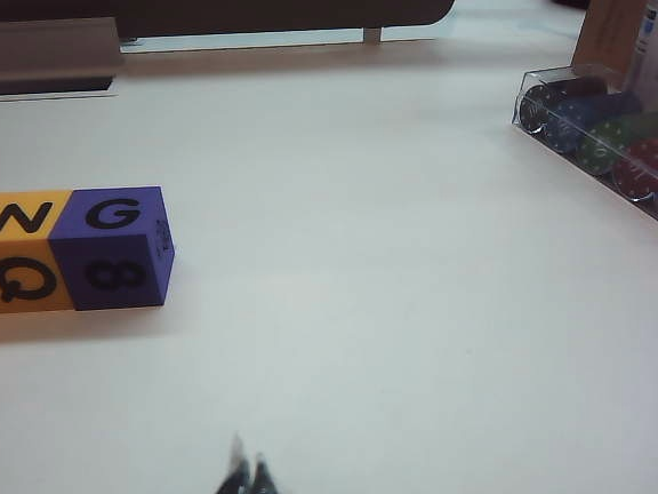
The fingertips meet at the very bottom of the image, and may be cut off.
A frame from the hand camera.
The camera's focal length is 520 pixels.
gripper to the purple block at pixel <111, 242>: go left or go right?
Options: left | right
left
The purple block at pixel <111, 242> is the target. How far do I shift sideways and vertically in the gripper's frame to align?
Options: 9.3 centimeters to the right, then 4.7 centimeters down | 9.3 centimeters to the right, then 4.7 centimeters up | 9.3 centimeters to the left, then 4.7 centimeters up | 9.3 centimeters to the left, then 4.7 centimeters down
9.3 centimeters to the left, then 4.7 centimeters down
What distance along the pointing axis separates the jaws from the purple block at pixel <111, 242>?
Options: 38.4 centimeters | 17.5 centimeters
17.5 centimeters
